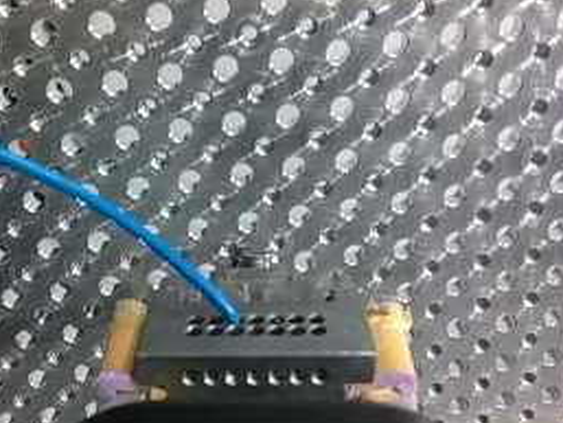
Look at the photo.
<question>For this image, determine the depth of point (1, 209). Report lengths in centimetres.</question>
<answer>24.3 cm</answer>
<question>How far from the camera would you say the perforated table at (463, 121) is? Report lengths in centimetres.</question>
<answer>24.1 cm</answer>
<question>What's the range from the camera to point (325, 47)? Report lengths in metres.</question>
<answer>0.228 m</answer>
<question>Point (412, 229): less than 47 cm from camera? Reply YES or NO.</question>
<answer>YES</answer>
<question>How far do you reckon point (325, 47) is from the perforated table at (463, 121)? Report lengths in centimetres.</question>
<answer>5.7 cm</answer>
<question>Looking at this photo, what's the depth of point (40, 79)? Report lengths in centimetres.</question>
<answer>22.7 cm</answer>
